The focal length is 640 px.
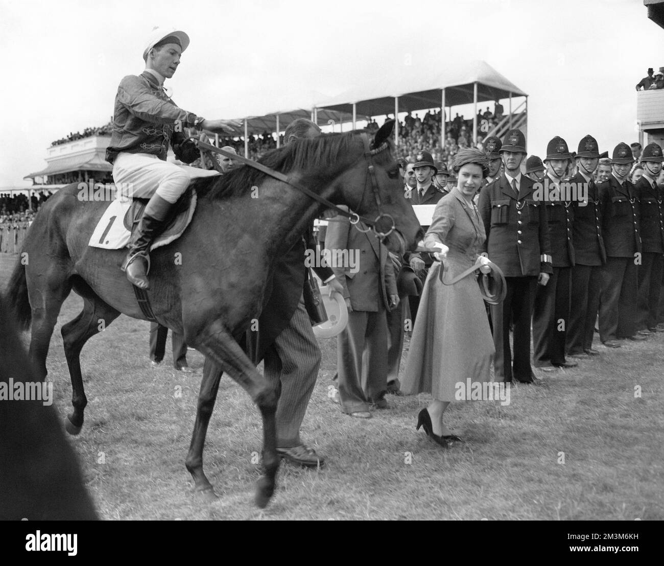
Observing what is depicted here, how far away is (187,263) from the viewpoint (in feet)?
12.1

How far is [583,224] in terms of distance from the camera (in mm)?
8375

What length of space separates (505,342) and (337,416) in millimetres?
2142

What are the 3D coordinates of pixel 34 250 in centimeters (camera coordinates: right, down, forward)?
(-225, -25, 487)

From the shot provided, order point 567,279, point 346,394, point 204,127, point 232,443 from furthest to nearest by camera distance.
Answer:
point 567,279
point 346,394
point 232,443
point 204,127

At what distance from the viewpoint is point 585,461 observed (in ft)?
14.0

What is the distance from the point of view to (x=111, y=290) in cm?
423

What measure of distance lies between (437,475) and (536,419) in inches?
64.7

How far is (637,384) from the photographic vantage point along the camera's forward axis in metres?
6.48

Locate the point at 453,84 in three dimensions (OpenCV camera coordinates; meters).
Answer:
(4.43, -7.23, 23.38)

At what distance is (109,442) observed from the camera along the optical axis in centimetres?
477

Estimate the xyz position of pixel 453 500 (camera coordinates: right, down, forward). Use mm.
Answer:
(679, 1219, 3596)

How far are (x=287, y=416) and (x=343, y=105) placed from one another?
79.8 feet

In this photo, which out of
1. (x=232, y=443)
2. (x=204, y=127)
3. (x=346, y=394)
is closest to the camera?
(x=204, y=127)

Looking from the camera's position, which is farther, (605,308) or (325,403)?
(605,308)

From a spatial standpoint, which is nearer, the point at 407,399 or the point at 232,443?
the point at 232,443

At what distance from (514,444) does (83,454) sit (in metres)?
3.04

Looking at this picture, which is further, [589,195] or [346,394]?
[589,195]

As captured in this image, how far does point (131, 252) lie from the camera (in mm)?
3686

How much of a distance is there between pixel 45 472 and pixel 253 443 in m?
4.00

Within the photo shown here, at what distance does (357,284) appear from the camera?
5758 mm

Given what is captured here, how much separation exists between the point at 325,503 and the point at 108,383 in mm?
3670

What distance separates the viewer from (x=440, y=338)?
4.43 meters
